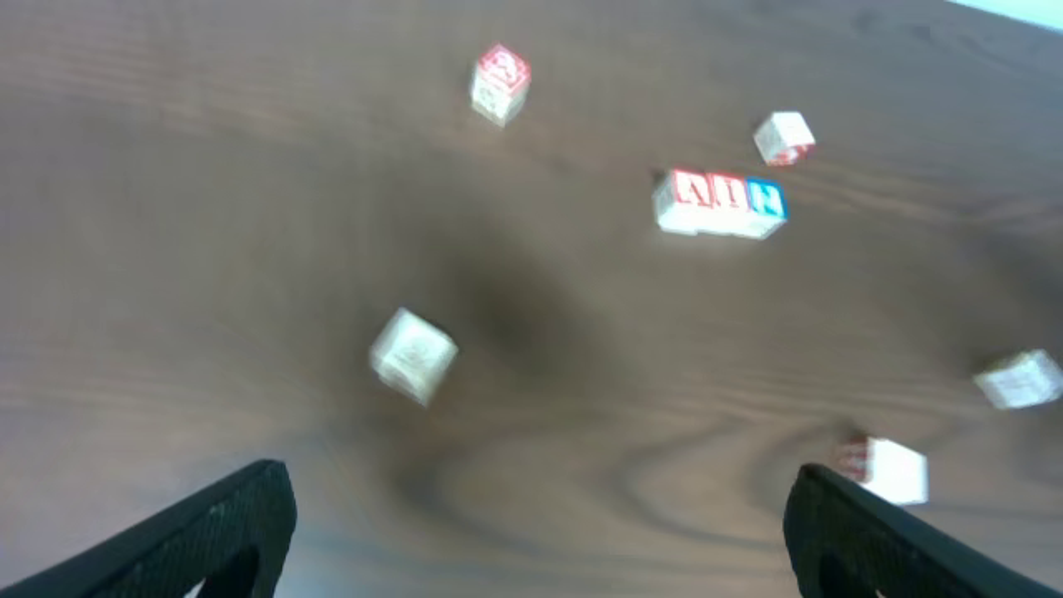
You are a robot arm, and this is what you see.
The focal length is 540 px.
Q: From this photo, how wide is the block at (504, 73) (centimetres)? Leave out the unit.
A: 4.2
